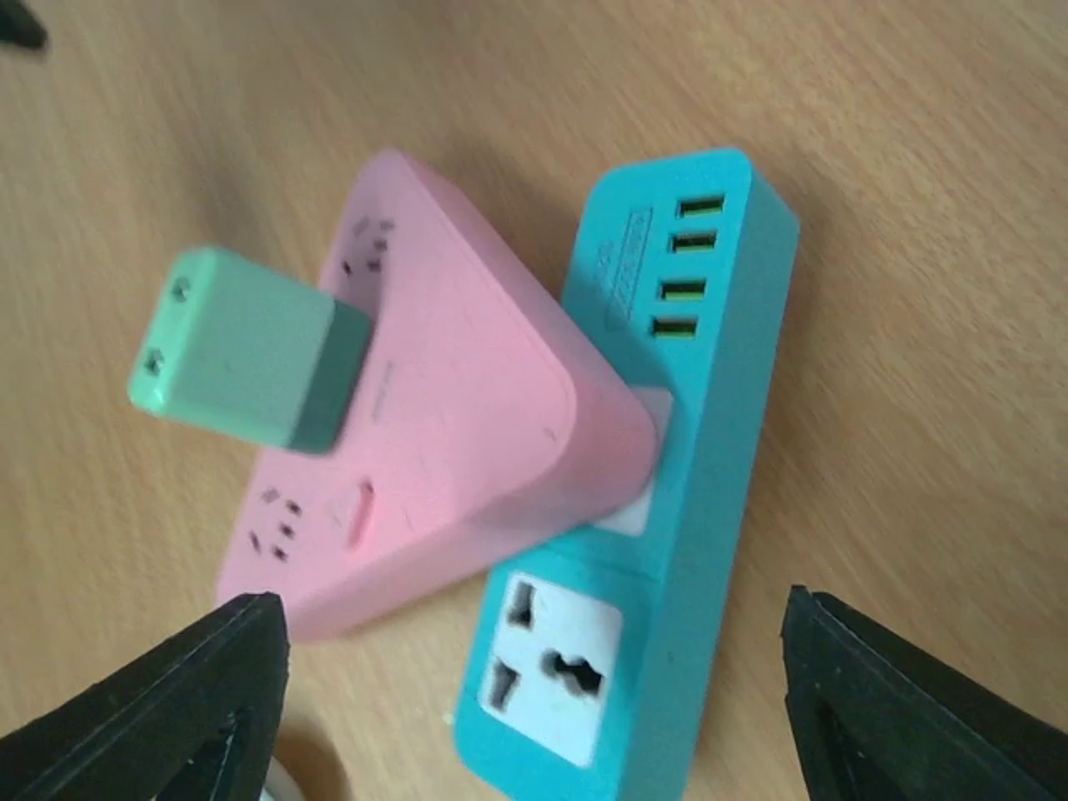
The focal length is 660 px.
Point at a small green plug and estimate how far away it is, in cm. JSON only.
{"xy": [251, 354], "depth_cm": 15.3}
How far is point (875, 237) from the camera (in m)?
0.18
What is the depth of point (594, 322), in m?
0.17
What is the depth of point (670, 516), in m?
0.14
